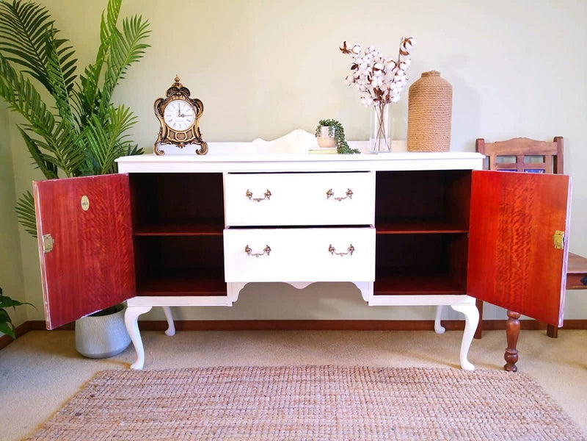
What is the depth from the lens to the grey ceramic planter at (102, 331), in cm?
199.9
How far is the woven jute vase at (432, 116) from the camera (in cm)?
191.9
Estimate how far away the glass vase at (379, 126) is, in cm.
190.3
